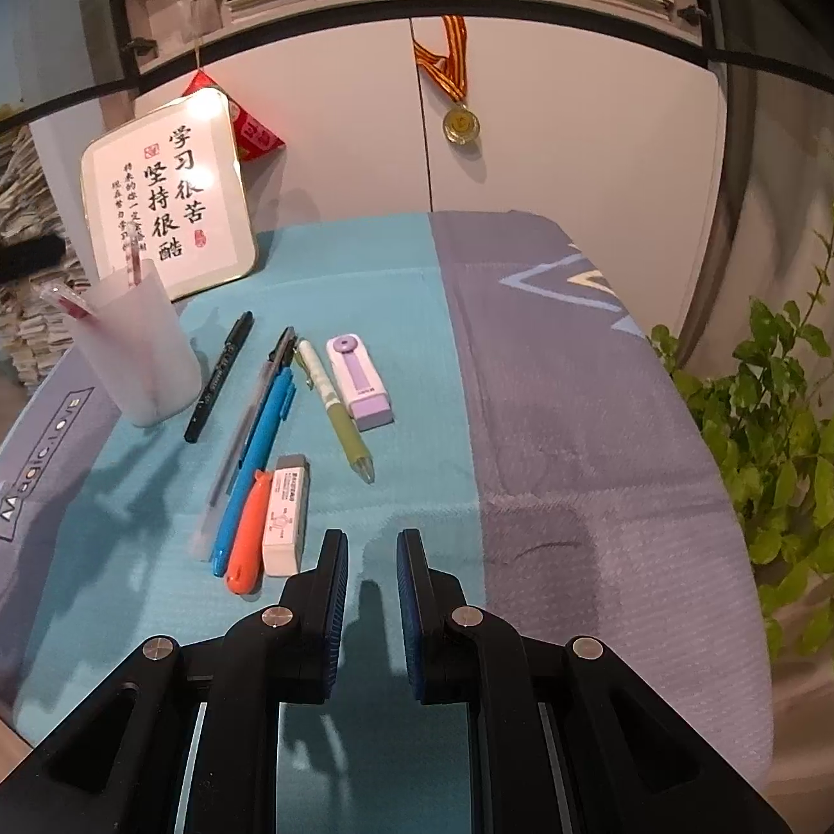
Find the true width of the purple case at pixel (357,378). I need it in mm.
Roughly 25 mm.
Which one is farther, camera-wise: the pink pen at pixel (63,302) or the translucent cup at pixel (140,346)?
The translucent cup.
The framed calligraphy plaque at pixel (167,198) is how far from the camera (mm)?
Roughly 328 mm.
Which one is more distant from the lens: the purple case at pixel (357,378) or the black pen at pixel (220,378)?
The black pen.
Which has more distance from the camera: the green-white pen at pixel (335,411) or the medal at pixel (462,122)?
The medal.
